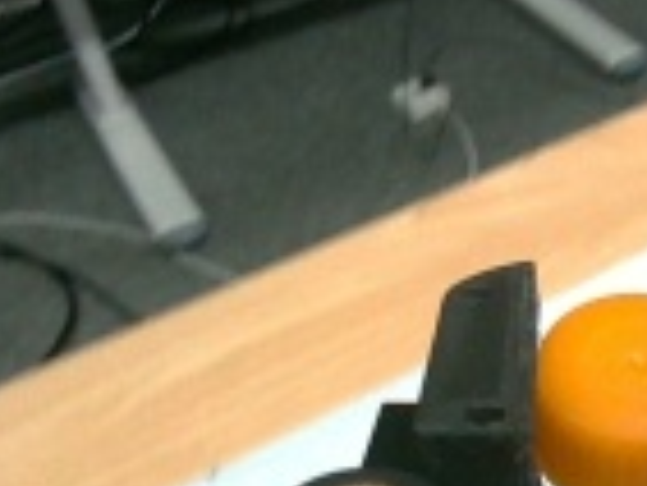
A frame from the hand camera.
[INFO] distance from camera to the surface at 392,314: 0.37m
[INFO] depth to the surface at 227,451: 0.33m
[INFO] depth to the surface at 39,185: 1.60m
[INFO] real distance the surface at 314,158 to the surface at 392,314: 1.17m
[INFO] distance camera to the surface at 314,158: 1.53m
[INFO] estimated depth of the surface at 484,144: 1.48m
[INFO] Distance (the surface at 39,185, the surface at 277,52): 0.46m
